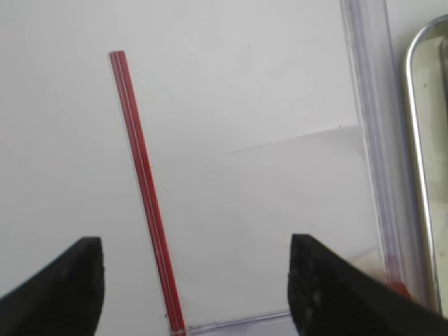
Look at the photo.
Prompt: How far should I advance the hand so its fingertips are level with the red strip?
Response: 0.183m.

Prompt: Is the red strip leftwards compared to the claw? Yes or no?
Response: Yes.

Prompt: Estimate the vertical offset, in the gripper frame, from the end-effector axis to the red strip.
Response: Up: 0.045m.

